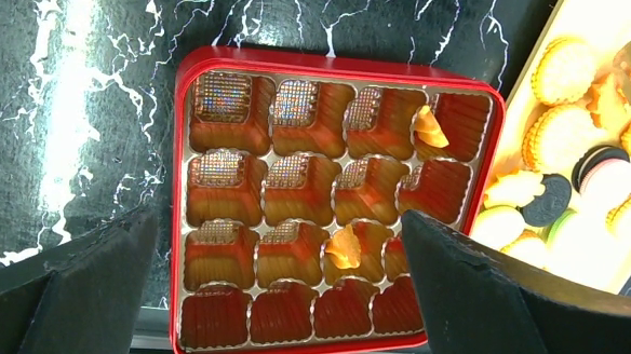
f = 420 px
If the camera swivels sideways, in which direction, right or left, does the pink cookie at 605,189 get centred before it is lost?
right
Turn this picture through a half turn: is the pink cookie at 605,189 then on the left or right of it?
left
